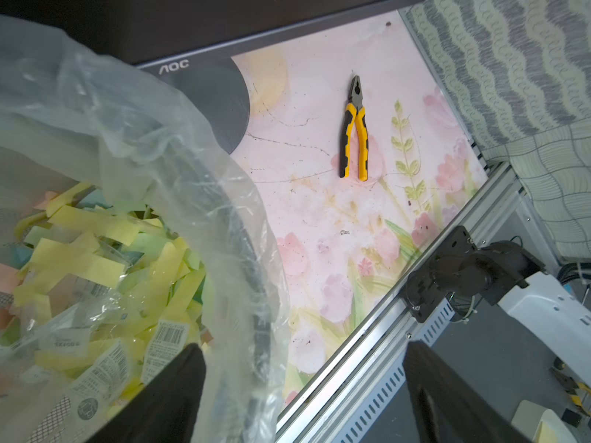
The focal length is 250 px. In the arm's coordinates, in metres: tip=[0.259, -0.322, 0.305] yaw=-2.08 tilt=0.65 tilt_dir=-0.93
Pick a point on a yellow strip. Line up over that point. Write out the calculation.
Yellow strip: at (111, 226)
Spot straight below the gripper: (288, 332)
Gap right in the image ~ -0.129 m
Gap up in the image ~ 0.055 m
Image right, in the arm's axes = (cos(yaw), sin(yaw)) = (cos(-2.08), sin(-2.08)) = (-0.487, -0.873)
Image up, in the arm's axes = (-sin(yaw), cos(yaw)) = (0.873, -0.487)
Move = gap right * image right + gap up * image up = -0.129 * (-0.487, -0.873) + 0.055 * (0.873, -0.487) = (0.111, 0.086) m
Goal = tip + move = (0.259, -0.322) + (0.111, 0.086) = (0.370, -0.236) m
Distance to move = sqrt(0.111**2 + 0.086**2) = 0.140 m
Lined up to begin with (within 0.02 m)? 0.140 >= 0.02, so no
